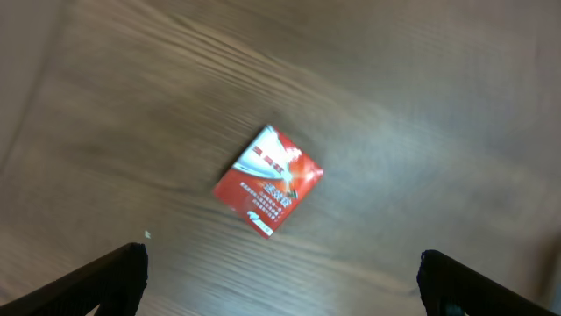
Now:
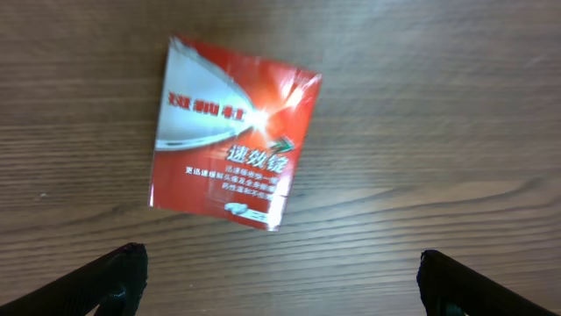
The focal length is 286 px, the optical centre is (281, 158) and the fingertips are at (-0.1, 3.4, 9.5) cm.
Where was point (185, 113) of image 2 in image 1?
[257, 157]
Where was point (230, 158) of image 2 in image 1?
[264, 188]
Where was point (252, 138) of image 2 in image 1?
[280, 184]
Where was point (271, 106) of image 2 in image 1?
[296, 173]
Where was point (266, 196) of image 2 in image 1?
[271, 216]
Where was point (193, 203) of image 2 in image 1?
[234, 202]
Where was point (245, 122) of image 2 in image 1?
[281, 175]
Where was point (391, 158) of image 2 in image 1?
[341, 236]
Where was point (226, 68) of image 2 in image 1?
[286, 147]
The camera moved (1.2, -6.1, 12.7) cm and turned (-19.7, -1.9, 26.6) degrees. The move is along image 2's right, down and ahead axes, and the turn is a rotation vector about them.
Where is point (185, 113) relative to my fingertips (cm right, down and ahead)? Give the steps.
Same point in image 1: (257, 157)
Lens distortion: small
Without the rotation = (257, 157) rotated by (19.7, 1.9, -26.6) degrees = (244, 68)
Parallax in x = 244 - 185 = 59 px
Pixels from centre = 244 - 281 = -37 px
Depth = (focal length × move right - pixels from centre × move ahead) / parallax = (286 × 1.2 - (-37) × 12.7) / 59 = (343.2 - (-469.9)) / 59 = 813.1 / 59 = 13.8 cm
Right of the camera = (x - centre x) × depth / focal length = (185 - 281) × 13.8 / 286 = -4.6 cm
Down from the camera = (y - centre y) × depth / focal length = (113 - 158) × 13.8 / 286 = -2.2 cm
Offset = (right, down, depth) - fingertips = (-4.6, -2.2, 13.8) - (-0.1, 3.4, 9.5) = (-4.5, -5.6, 4.3) cm
Between the fingers? no
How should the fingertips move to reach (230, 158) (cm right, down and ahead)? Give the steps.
Same point in image 1: (264, 188)
Lens distortion: small
Without the rotation = (264, 188) rotated by (19.7, 1.9, -26.6) degrees = (266, 94)
Parallax in y = 94 - 158 = -64 px
Pixels from centre = 94 - 158 = -64 px
Depth = (focal length × move down - pixels from centre × move ahead) / parallax = (286 × (-6.1) - (-64) × 12.7) / (-64) = (-1744.6 - (-812.8)) / (-64) = -931.8 / (-64) = 14.6 cm
Right of the camera = (x - centre x) × depth / focal length = (230 - 281) × 14.6 / 286 = -2.6 cm
Down from the camera = (y - centre y) × depth / focal length = (158 - 158) × 14.6 / 286 = 0.0 cm
Offset = (right, down, depth) - fingertips = (-2.6, 0.0, 14.6) - (-0.1, 3.4, 9.5) = (-2.5, -3.4, 5.1) cm
Between the fingers? no
